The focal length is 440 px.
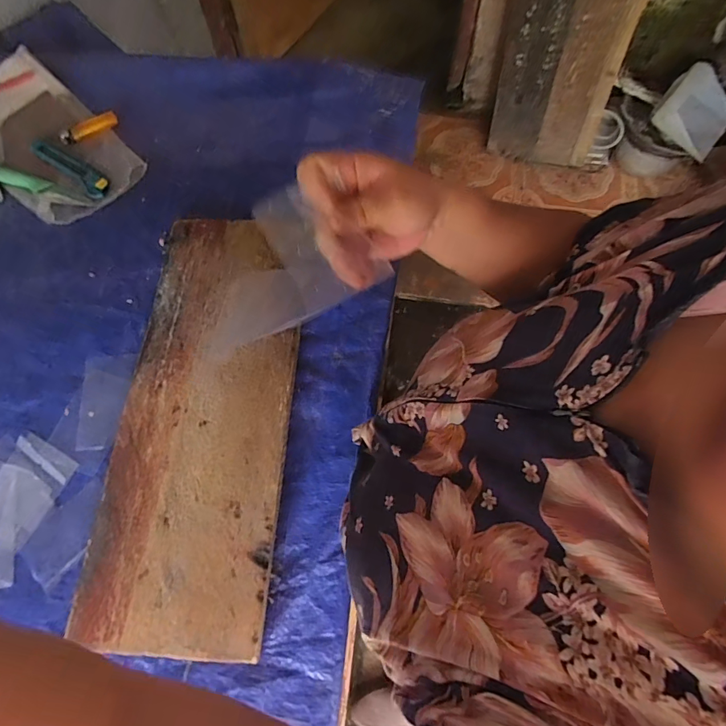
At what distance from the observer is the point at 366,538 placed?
296 millimetres

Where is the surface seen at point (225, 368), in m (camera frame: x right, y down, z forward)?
(-0.154, 0.007, 0.490)

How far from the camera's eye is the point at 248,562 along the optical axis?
1.398ft

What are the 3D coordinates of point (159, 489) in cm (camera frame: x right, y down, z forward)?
(-21.0, 13.1, 45.0)

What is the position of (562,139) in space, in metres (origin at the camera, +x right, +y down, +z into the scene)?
(0.704, -0.786, 1.533)

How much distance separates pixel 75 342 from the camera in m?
0.532

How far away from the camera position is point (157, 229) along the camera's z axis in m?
0.585

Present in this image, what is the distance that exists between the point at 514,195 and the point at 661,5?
24.01 inches

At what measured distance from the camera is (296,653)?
417 millimetres

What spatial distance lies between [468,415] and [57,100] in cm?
74.9

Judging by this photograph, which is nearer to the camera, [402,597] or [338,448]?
[402,597]

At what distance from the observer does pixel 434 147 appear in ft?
5.537

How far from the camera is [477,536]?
238mm

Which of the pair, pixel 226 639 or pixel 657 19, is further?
pixel 657 19

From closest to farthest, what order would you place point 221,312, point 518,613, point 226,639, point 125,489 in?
point 518,613 → point 226,639 → point 125,489 → point 221,312

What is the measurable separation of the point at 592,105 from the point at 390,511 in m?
1.675

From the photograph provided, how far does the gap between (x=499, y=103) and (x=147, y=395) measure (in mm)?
1501

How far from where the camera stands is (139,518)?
44.1 centimetres

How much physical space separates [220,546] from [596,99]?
5.600 ft

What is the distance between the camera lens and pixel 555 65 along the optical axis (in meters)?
1.325

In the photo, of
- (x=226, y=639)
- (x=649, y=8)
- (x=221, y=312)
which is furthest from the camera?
(x=649, y=8)

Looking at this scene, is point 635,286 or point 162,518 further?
point 162,518

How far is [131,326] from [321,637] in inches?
16.27
